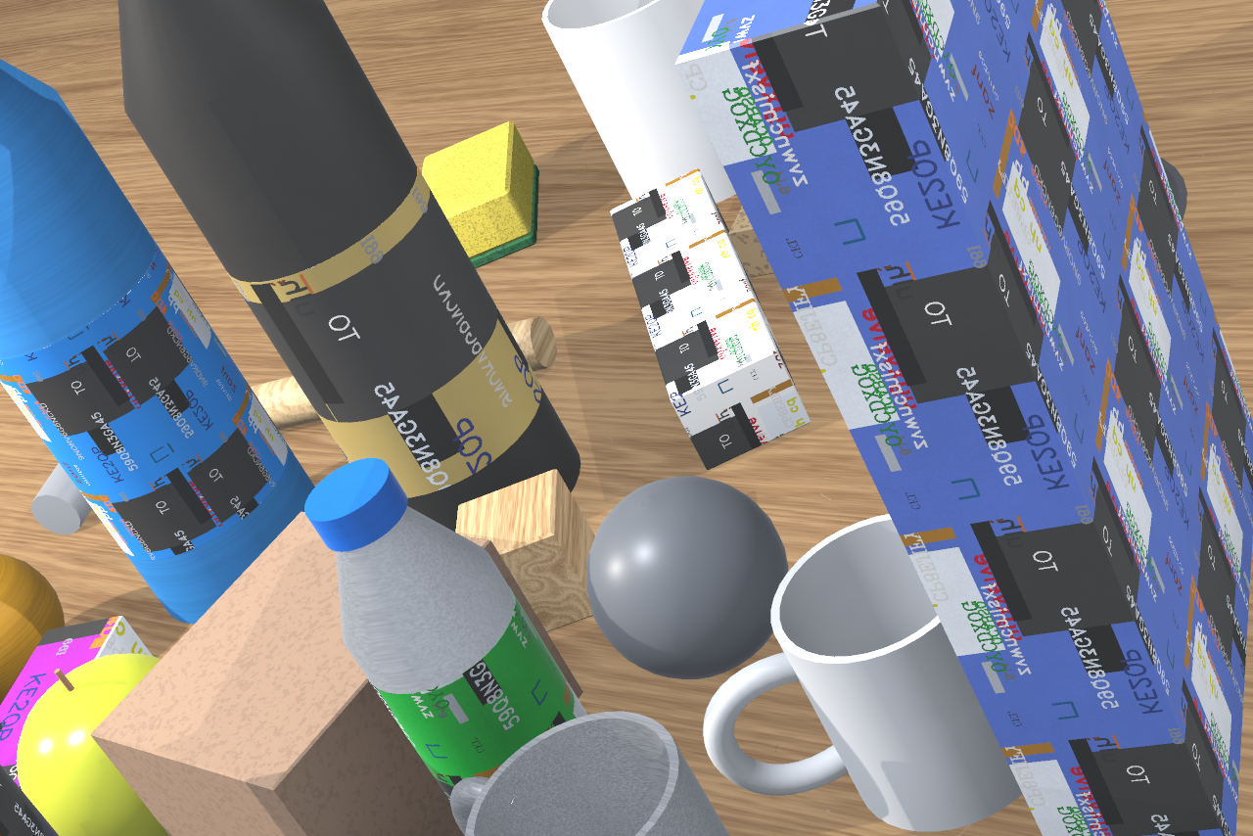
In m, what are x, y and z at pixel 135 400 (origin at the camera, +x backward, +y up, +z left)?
(-0.907, 0.007, 0.207)

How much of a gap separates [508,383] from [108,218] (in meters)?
0.179

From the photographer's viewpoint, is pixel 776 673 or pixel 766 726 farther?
pixel 766 726

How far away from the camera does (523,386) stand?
90.5 cm

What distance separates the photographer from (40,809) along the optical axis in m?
0.818

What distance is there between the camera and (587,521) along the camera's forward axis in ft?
2.963

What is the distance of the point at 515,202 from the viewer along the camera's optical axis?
3.676 ft

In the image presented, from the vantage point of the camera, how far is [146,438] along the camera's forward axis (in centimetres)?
91.5

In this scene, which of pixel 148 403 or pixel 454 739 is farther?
pixel 148 403

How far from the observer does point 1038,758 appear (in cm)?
61.1

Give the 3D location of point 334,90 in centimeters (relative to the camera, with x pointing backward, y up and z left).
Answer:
(-81.9, 12.5, 11.1)

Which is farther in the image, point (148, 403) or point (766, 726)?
point (148, 403)

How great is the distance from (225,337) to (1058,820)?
27.57 inches

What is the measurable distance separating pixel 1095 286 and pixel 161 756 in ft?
1.203

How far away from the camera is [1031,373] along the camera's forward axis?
1.726 feet

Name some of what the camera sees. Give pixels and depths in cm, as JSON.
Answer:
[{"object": "sponge", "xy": [487, 192], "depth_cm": 112.2}, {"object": "bottle", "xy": [436, 627], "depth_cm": 67.9}]

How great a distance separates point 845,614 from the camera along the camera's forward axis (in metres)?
0.703

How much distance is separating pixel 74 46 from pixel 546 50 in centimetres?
62.8
